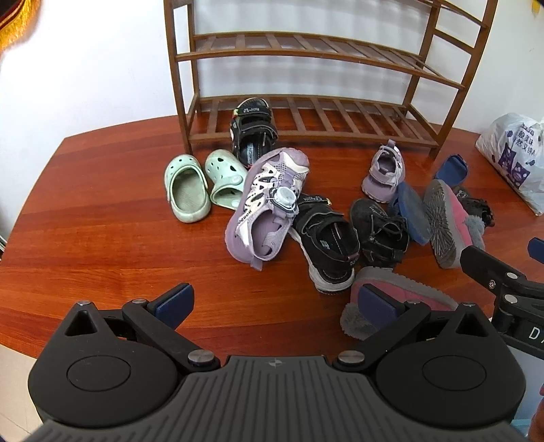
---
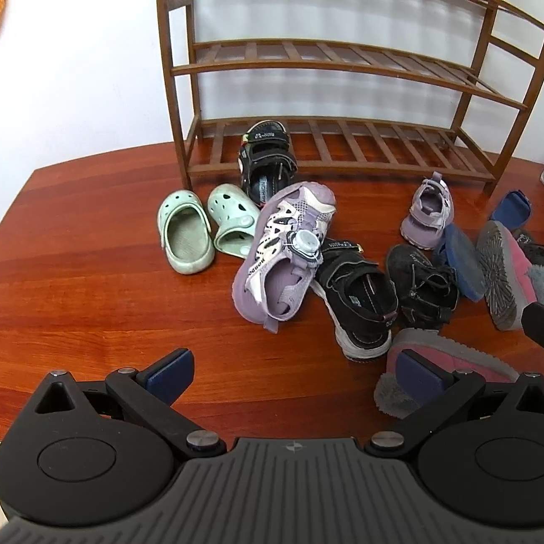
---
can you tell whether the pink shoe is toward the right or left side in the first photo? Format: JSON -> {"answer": "right"}
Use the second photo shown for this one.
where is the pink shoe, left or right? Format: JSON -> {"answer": "right"}
